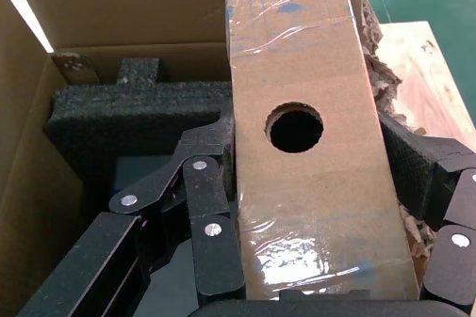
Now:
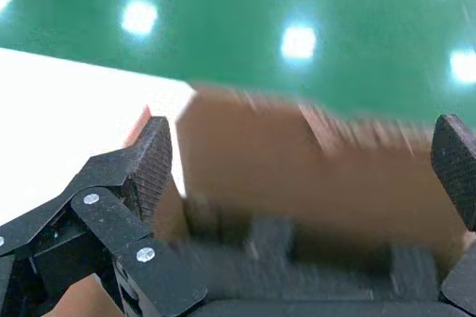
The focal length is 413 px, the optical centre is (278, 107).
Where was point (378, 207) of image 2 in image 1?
[218, 8]
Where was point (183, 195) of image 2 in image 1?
[50, 51]
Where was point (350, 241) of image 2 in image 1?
[212, 56]
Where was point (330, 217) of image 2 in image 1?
[185, 34]
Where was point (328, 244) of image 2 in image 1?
[196, 66]
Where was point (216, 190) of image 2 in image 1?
[75, 33]
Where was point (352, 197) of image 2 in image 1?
[192, 3]
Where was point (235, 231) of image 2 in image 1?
[110, 76]
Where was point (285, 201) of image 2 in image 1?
[139, 27]
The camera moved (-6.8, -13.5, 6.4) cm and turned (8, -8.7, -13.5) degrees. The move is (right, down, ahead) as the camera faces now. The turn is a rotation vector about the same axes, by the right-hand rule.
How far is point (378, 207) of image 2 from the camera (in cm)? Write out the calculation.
Match in image 1: (218, 8)
Lens distortion: small
With the camera's turn undone = (218, 8) rotated by (-8, 8.7, 13.5) degrees = (299, 64)
Disparity in y = 64 - 207 = -143 px
Pixels from centre = 64 - 107 = -43 px
Depth = (focal length * move down - pixels from centre * move ahead) / disparity = (413 * (-13.5) - (-43) * 6.4) / (-143) = (-5575.5 - (-275.2)) / (-143) = -5300.3 / (-143) = 37.1 cm
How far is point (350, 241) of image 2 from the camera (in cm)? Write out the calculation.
Match in image 1: (212, 56)
Lens distortion: small
With the camera's turn undone = (212, 56) rotated by (-8, 8.7, 13.5) degrees = (282, 107)
Disparity in y = 107 - 241 = -134 px
Pixels from centre = 107 - 107 = 0 px
Depth = (focal length * move down - pixels from centre * move ahead) / disparity = (413 * (-13.5) - 0 * 6.4) / (-134) = (-5575.5 - 0) / (-134) = -5575.5 / (-134) = 41.6 cm
